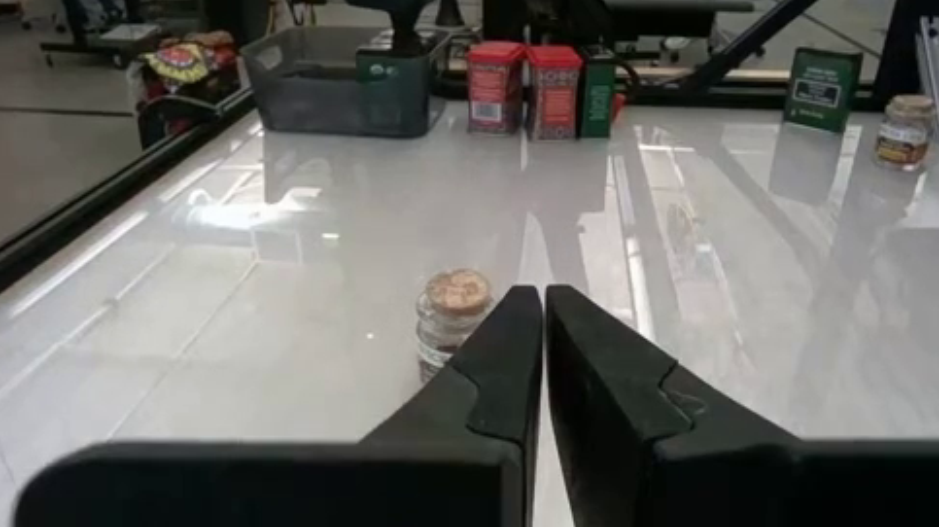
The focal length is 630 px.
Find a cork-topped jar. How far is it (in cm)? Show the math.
Pixel: (455, 300)
Opposite edges: (418, 344), (478, 274)
Apparent size = sqrt((478 - 418)^2 + (344 - 274)^2) = 92 px
Actual size: about 4.2 cm
Depth = focal length * actual size / apparent size = 630 * 4.2 / 92 = 28.8 cm
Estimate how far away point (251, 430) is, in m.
0.294
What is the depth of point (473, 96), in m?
0.630
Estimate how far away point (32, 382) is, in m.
0.322
